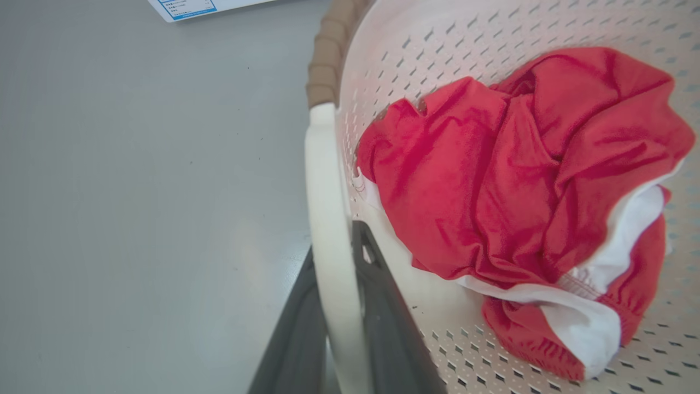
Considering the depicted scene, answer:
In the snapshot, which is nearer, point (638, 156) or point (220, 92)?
point (638, 156)

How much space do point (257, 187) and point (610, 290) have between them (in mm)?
408

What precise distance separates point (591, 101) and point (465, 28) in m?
0.11

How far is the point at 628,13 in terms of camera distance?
6.12 inches

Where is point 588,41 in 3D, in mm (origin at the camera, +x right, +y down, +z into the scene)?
(170, -104, 180)

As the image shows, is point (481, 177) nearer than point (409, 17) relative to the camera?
No

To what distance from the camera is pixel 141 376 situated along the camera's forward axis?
390mm

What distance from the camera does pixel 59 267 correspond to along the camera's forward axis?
0.40 metres

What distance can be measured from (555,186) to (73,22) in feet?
2.35

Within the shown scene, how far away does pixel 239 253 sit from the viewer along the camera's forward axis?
0.41 metres

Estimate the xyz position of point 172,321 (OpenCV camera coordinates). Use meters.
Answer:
(-0.264, 0.200, 0.398)

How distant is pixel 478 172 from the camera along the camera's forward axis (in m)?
0.21

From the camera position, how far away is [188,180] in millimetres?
413

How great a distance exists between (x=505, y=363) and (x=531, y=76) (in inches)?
8.29

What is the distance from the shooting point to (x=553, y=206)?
190 mm

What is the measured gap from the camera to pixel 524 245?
0.19 m

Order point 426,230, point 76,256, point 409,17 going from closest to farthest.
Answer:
point 409,17 → point 426,230 → point 76,256

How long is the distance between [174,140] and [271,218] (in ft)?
0.64

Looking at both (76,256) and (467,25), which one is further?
(76,256)

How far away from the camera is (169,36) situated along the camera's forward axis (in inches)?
16.98

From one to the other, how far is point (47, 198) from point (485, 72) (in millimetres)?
629

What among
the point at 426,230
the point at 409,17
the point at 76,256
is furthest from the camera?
the point at 76,256

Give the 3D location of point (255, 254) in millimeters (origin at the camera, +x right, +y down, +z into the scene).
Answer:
(-142, 101, 414)
